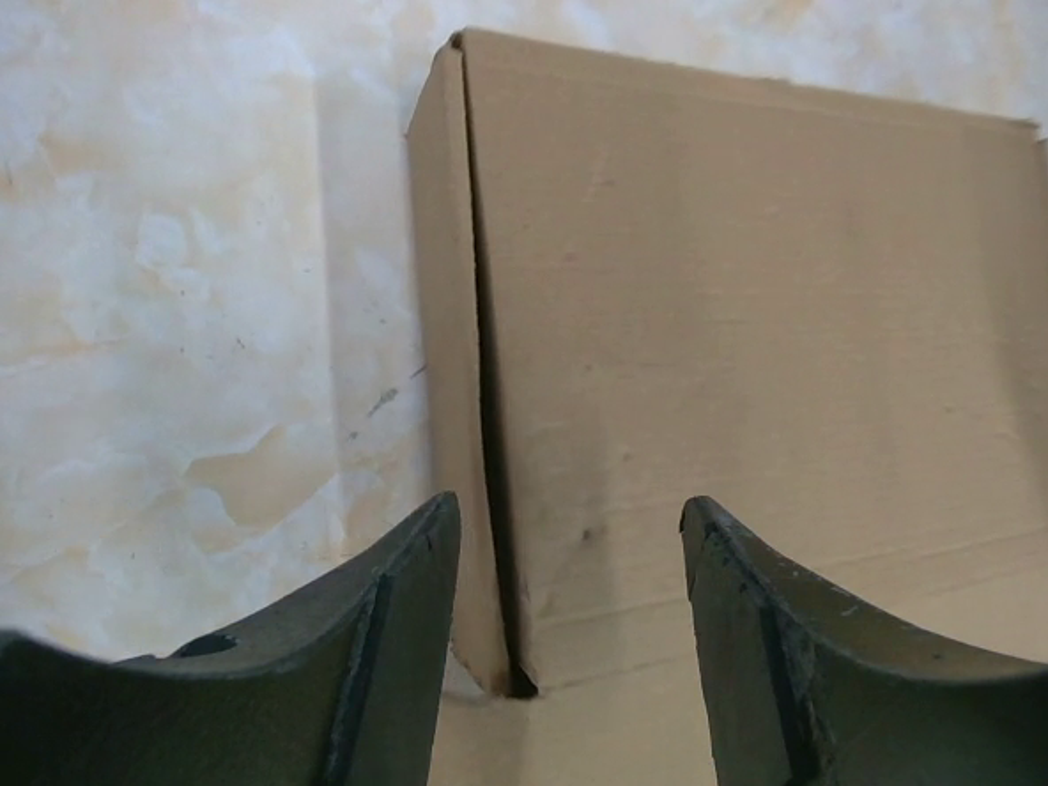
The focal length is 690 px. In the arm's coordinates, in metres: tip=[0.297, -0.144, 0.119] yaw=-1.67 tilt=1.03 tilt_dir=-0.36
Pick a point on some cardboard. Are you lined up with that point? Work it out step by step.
Cardboard: pixel (765, 296)
Spot straight below the gripper: (530, 512)
Offset right in the picture ≈ 0.083 m
Offset up in the picture ≈ 0.070 m
Picture right, in the arm's axes = (cos(yaw), sin(yaw)) = (cos(-1.67), sin(-1.67)) = (-0.099, -0.995)
Picture up, in the arm's axes = (-sin(yaw), cos(yaw)) = (0.995, -0.099)
Move = offset right × picture right + offset up × picture up = 0.083 × (-0.099, -0.995) + 0.070 × (0.995, -0.099) = (0.061, -0.090) m
New position = tip + move = (0.297, -0.144) + (0.061, -0.090) = (0.358, -0.234) m
Length of the move = √(0.061² + (-0.090)²) = 0.109 m
Lined up (within 0.02 m)? 0.109 ≥ 0.02, so no
